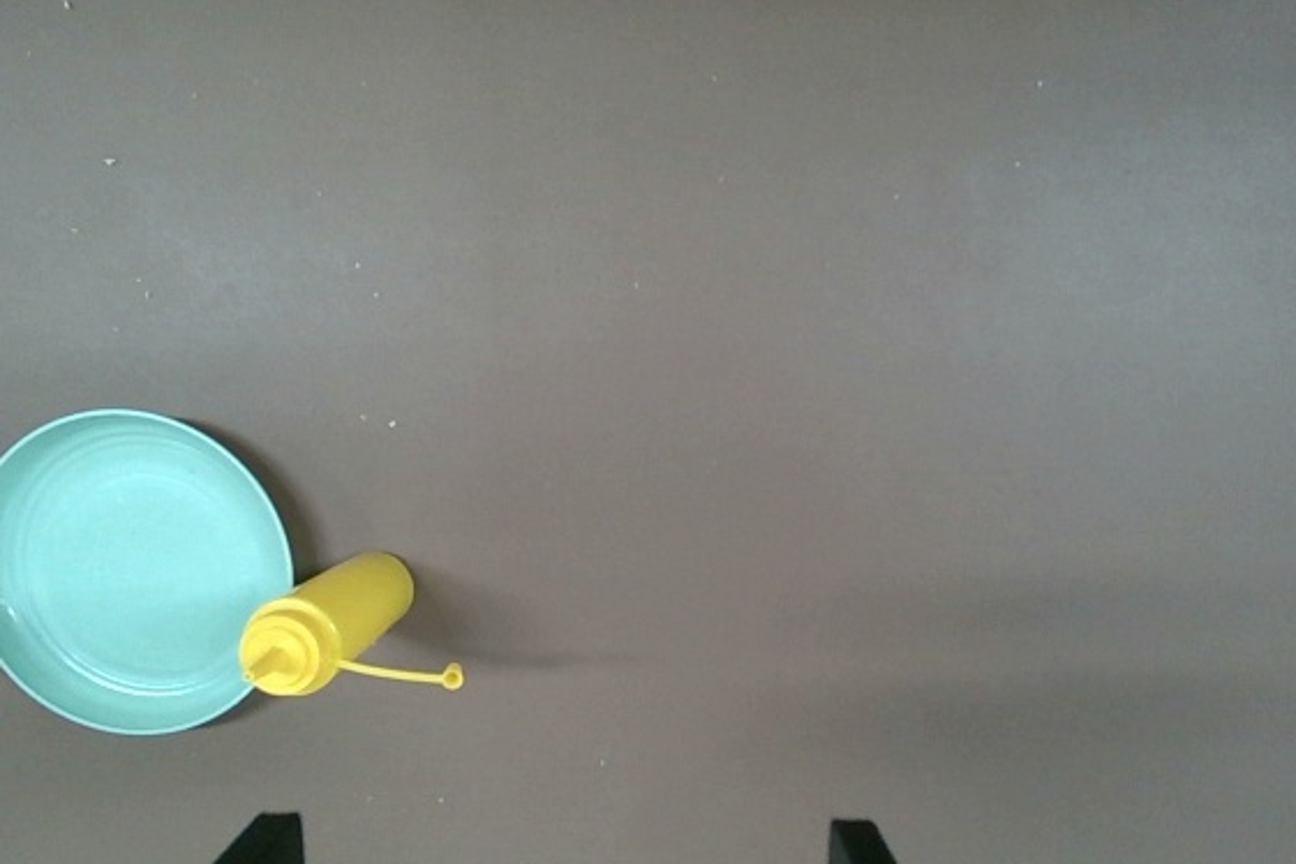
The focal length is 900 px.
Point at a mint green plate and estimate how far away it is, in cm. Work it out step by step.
Pixel: (123, 550)
Opposite edges: (64, 714), (180, 424)
Size in pixels = √((180 - 64)² + (714 - 424)²) = 312 px
Physical size ≈ 19.6 cm
Depth = focal length × physical size / size in pixels = 900 × 19.6 / 312 = 56.5 cm
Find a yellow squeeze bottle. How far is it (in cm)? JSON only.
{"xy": [308, 636], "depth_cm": 40.3}
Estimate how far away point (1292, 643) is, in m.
0.552
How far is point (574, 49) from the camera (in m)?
0.510
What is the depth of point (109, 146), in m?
0.520
